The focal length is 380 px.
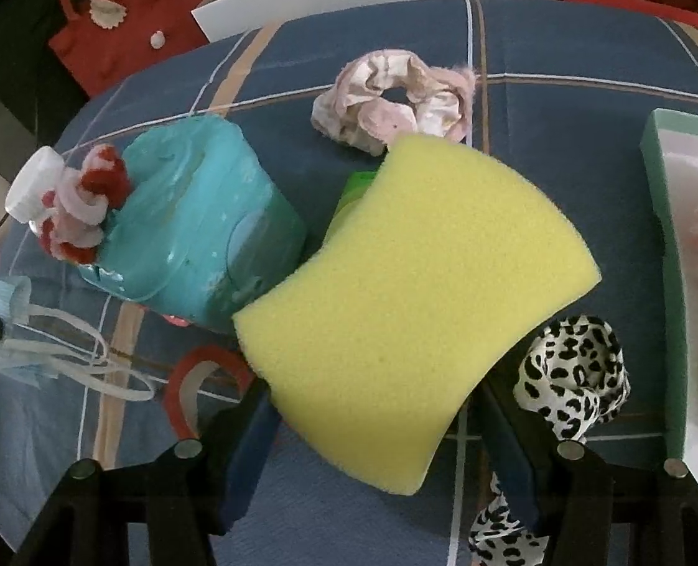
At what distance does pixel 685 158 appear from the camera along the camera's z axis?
0.145 meters

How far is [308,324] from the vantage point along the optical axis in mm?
107

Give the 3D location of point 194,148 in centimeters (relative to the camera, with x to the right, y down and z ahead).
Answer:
(-5.9, -5.0, 13.1)

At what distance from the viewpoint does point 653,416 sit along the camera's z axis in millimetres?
115

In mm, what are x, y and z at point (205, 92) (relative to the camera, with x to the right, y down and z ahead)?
(-135, -175, 306)

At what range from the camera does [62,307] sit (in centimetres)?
25.3

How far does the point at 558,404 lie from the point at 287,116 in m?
0.242

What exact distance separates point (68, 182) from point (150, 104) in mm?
299

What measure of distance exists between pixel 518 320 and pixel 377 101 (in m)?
0.132

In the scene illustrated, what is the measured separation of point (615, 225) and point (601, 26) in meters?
0.216

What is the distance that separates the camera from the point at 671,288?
12.0 cm

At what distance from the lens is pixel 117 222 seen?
0.128m

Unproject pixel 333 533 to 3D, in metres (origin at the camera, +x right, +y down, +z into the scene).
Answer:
(-0.008, 0.106, 0.138)

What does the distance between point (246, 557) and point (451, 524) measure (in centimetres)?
9.6

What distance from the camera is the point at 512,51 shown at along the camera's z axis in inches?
8.74

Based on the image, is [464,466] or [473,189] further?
[464,466]

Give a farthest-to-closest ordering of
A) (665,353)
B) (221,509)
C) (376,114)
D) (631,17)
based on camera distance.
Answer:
(631,17)
(376,114)
(665,353)
(221,509)

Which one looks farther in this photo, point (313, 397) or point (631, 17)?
point (631, 17)

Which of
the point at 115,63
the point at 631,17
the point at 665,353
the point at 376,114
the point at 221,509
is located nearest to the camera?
the point at 221,509

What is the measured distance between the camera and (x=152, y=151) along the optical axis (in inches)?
5.50

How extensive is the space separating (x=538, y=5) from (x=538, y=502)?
37.1 cm

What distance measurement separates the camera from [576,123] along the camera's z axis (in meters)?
0.181

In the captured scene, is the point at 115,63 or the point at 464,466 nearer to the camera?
the point at 464,466
